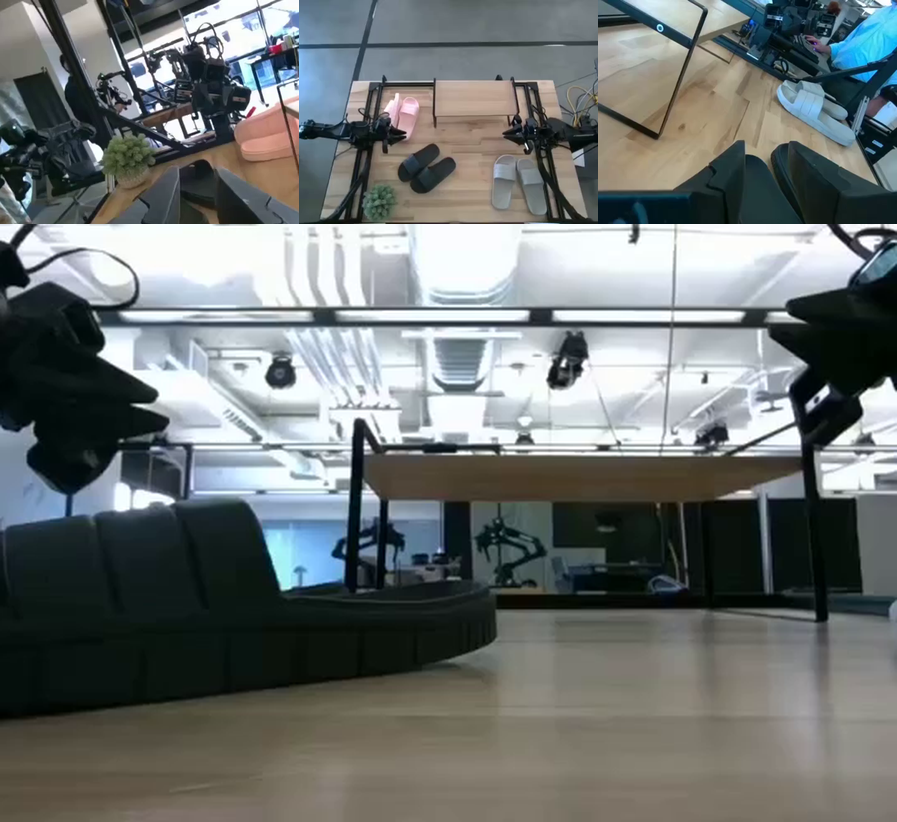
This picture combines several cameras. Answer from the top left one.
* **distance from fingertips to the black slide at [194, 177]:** 43.5 centimetres.
